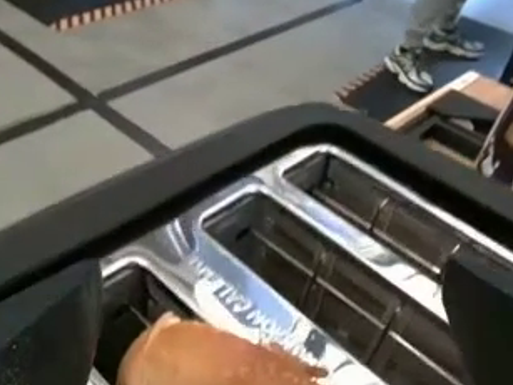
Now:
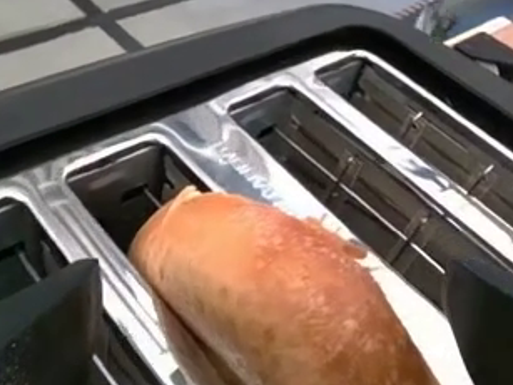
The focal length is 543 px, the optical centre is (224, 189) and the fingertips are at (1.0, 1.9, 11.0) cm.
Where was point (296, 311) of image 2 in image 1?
out of view
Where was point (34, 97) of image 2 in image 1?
[20, 237]
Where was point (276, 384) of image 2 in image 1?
out of view
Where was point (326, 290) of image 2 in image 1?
out of view
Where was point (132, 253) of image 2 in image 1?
[120, 379]
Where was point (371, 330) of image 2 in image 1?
out of view
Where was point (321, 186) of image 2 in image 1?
[302, 278]
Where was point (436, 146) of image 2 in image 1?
[406, 229]
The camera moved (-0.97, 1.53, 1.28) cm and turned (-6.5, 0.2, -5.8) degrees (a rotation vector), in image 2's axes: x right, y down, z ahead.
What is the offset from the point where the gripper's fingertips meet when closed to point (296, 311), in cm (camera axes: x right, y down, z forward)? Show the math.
Same point in image 1: out of view, so can't triangulate
Depth ≈ 9.8 cm
Right of the camera = (x - centre x) × depth / focal length = (296 - 224) × 9.8 / 543 = 1.3 cm
Down from the camera = (y - centre y) × depth / focal length = (311 - 189) × 9.8 / 543 = 2.2 cm
From the fingertips = (right, down, depth) - fingertips = (1.3, 2.2, 9.8) - (1.0, 1.9, 11.0) = (0.3, 0.3, -1.2) cm
Would closing now pinch that exact spot? yes
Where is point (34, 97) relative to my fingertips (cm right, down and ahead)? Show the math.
Same point in image 1: (20, 237)
Lens distortion: small
With the camera's turn undone = (20, 237) rotated by (6.5, -0.2, 5.8) degrees = (17, 154)
Shift in y = 154 - 97 = 57 px
Pixels from centre = 154 - 189 = -35 px
Depth = (focal length × move down - pixels from centre × move ahead) / shift = (543 × 1.53 - (-35) × 1.28) / 57 = (830.79 - (-44.8)) / 57 = 875.59 / 57 = 15.4 cm
Right of the camera = (x - centre x) × depth / focal length = (34 - 224) × 15.4 / 543 = -5.4 cm
Down from the camera = (y - centre y) × depth / focal length = (97 - 189) × 15.4 / 543 = -2.6 cm
From the fingertips = (right, down, depth) - fingertips = (-5.4, -2.6, 15.4) - (1.0, 1.9, 11.0) = (-6.4, -4.5, 4.4) cm
Would closing now pinch that exact spot? no
